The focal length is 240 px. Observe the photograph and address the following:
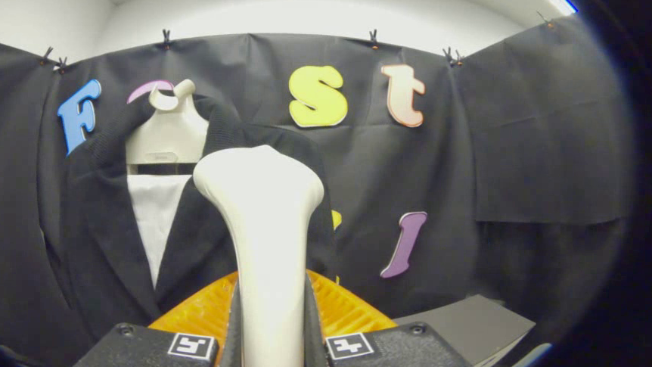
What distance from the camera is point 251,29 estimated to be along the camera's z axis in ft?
2.411

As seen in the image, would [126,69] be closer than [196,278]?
No

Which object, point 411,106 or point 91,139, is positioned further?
point 411,106

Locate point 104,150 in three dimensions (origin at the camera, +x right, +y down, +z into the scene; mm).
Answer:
(-264, -45, 200)

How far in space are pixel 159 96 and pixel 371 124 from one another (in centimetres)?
68.0

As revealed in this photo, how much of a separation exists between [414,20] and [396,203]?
3.327ft

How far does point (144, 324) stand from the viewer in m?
0.194

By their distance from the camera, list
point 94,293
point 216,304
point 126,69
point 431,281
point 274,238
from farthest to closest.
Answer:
point 431,281 → point 126,69 → point 94,293 → point 274,238 → point 216,304

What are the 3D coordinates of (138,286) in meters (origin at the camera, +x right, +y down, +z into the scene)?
(-0.211, 0.147, 0.199)

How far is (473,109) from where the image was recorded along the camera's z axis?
804mm

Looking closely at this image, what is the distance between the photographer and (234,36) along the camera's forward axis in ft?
2.340

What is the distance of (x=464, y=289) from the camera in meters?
0.903

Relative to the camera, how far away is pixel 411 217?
33.36 inches

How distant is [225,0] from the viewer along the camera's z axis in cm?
70.8

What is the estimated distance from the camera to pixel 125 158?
22.8cm

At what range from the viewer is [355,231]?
2.543 feet

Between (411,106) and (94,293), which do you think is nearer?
(94,293)

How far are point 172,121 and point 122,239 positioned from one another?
19.0 cm

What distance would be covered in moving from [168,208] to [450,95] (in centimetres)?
111.2

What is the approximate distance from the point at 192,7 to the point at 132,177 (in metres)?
1.045

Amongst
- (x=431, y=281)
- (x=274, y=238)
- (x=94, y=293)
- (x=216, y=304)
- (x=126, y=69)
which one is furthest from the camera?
(x=431, y=281)

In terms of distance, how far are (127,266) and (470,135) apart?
1.128 metres

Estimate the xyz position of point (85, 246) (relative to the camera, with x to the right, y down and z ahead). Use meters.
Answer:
(-0.293, 0.099, 0.180)
